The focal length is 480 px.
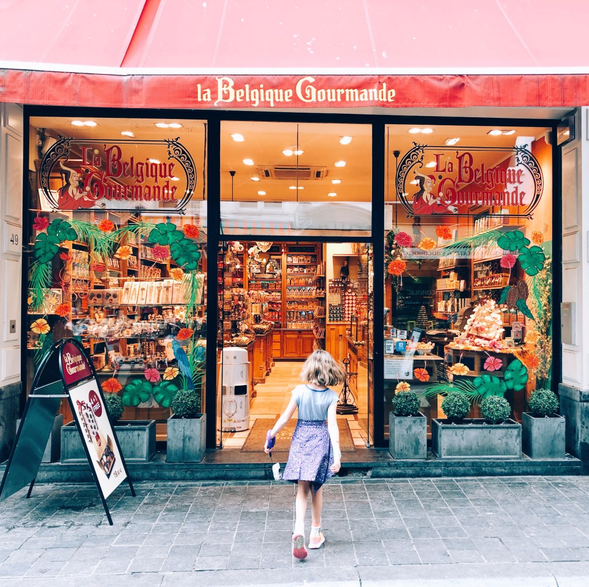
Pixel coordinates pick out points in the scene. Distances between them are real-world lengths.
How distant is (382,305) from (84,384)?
365 centimetres

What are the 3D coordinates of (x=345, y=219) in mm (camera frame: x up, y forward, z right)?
(992, 6520, 694)

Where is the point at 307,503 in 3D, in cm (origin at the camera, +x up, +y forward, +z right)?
(-211, 486, 13)

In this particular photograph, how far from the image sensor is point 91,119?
6.14 m

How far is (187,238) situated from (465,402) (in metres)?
4.07

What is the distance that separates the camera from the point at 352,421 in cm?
761

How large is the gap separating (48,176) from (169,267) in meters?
1.92

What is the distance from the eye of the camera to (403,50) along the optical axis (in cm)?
488

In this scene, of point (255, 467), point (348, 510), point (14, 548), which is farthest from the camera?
point (255, 467)

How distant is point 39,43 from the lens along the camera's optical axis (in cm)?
477

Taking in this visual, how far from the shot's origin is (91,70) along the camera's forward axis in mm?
4477

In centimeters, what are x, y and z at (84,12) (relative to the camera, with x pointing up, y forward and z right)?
(298, 514, -223)

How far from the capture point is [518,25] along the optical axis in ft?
17.2

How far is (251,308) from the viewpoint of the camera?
12.8 m

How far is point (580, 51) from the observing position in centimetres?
491

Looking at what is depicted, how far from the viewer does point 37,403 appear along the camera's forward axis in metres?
4.60

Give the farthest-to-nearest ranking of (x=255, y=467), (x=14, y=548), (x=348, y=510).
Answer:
1. (x=255, y=467)
2. (x=348, y=510)
3. (x=14, y=548)

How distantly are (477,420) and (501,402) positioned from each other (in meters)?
0.39

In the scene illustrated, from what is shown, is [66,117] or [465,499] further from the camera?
[66,117]

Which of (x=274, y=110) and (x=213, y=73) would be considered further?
(x=274, y=110)

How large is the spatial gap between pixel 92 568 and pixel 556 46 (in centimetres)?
643

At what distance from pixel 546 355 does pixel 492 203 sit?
6.94 ft

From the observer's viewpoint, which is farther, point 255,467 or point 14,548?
point 255,467
